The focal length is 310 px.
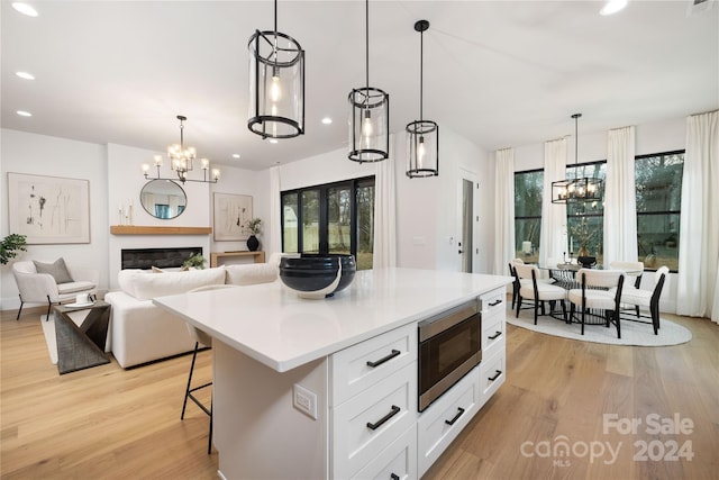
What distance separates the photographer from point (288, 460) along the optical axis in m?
1.13

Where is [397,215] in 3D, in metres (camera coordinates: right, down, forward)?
(0.61, -0.40, 4.98)

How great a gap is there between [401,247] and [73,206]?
5630mm

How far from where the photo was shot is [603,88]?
11.3ft

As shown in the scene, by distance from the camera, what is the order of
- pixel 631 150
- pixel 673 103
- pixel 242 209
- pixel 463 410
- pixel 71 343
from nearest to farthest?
pixel 463 410, pixel 71 343, pixel 673 103, pixel 631 150, pixel 242 209

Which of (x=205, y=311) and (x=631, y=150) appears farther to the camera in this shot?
(x=631, y=150)

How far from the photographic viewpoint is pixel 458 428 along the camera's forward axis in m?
1.72

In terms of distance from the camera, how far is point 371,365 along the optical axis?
44.4 inches

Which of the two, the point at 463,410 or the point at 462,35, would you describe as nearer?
the point at 463,410

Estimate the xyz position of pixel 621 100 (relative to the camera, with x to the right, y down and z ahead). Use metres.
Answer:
(3.21, -1.71, 3.78)

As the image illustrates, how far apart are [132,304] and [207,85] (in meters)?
2.35

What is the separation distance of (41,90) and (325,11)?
139 inches

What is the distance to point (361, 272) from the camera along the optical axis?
269cm

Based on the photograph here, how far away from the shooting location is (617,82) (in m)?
3.32

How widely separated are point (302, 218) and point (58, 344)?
182 inches

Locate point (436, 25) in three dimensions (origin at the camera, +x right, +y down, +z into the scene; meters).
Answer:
(0.60, -1.67, 2.39)

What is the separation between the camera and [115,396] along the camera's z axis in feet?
7.55

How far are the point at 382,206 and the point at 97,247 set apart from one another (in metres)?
5.16

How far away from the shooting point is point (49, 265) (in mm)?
4637

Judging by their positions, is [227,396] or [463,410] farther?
[463,410]

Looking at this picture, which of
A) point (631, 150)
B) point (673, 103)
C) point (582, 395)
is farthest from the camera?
point (631, 150)

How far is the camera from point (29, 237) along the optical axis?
4.91m

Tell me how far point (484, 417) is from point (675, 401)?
1453 mm
